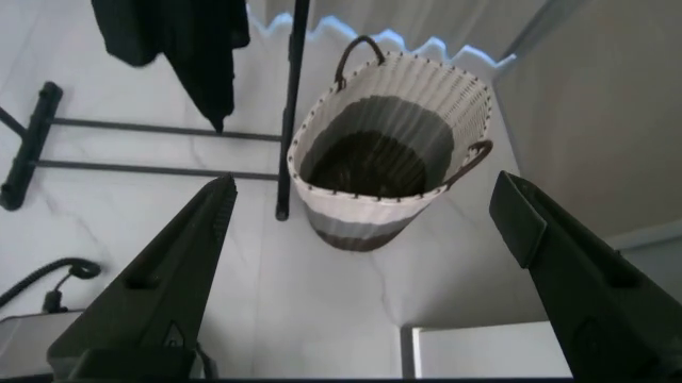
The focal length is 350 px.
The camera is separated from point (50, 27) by 111.3 centimeters.
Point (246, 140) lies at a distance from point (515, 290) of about 98.9 centimeters.
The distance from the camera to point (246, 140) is 110.1 centimeters.
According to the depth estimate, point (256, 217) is 100.6 centimeters from the camera.
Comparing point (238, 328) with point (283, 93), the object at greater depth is point (283, 93).
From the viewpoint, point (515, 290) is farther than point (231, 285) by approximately 16.9 centimeters.
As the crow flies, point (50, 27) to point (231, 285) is 104.2 centimeters.
